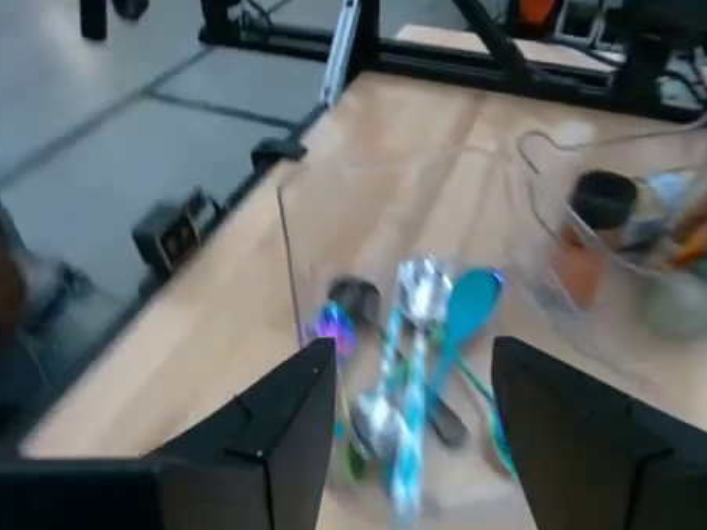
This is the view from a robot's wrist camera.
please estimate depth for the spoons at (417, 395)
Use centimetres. 33.9 cm
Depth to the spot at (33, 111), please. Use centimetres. 241.2 cm
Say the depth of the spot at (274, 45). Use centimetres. 77.1 cm
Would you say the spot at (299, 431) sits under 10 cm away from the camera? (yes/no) yes
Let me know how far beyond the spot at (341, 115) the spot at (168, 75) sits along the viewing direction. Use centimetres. 203.8 cm
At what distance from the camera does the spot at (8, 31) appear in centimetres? 305.0 cm
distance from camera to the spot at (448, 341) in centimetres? 37.2 cm
